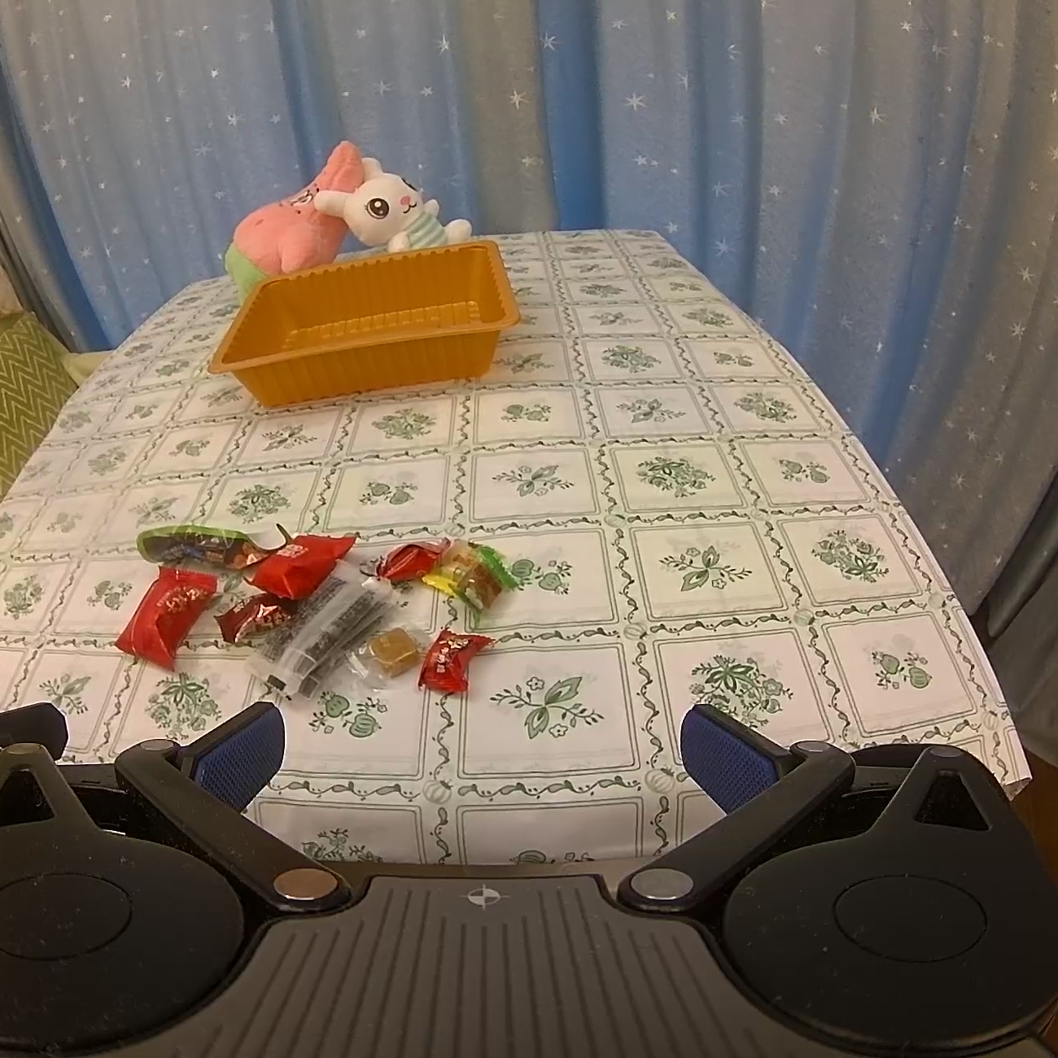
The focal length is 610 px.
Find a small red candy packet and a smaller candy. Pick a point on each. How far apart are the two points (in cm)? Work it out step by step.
Small red candy packet: at (179, 596), depth ≈ 33.4 cm
Smaller candy: at (445, 662), depth ≈ 29.7 cm
Gap across the image ≈ 16.7 cm
Depth gap = 33.4 - 29.7 = 3.7 cm
Total distance = √(gap across the image² + depth gap²) = √(16.7² + 3.7²) = 17.1 cm
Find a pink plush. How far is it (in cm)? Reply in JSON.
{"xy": [282, 237], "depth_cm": 63.0}
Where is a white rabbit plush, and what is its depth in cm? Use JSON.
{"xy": [386, 211], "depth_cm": 65.0}
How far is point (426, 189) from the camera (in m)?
0.91
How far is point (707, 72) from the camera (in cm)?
65.1
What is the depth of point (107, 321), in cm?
127.4
